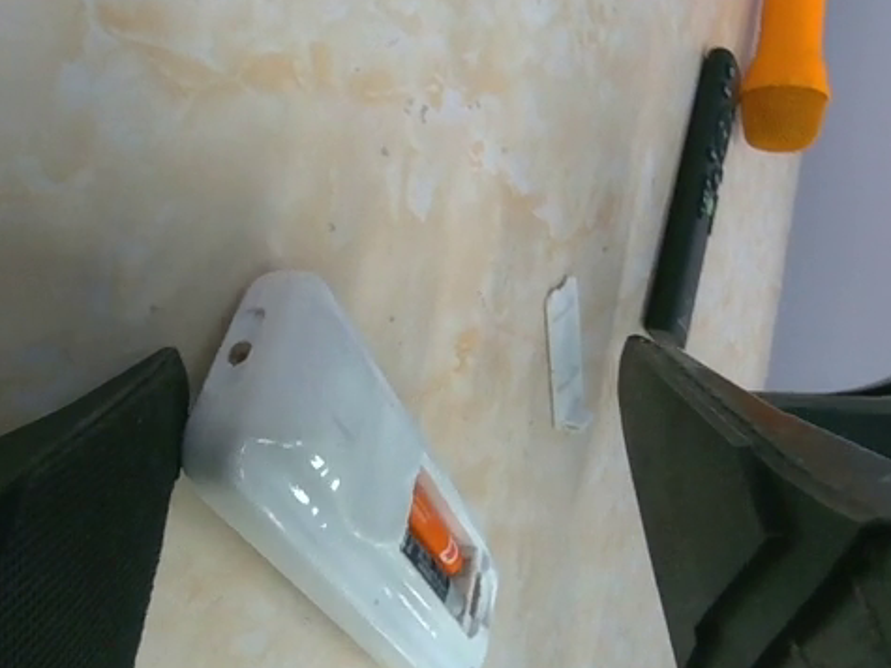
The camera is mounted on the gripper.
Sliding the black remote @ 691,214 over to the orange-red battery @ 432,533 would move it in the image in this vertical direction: down.
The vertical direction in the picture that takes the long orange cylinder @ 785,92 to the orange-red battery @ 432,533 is down.
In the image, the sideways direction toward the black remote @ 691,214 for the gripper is right.
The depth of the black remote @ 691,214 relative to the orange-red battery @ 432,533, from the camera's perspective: farther.
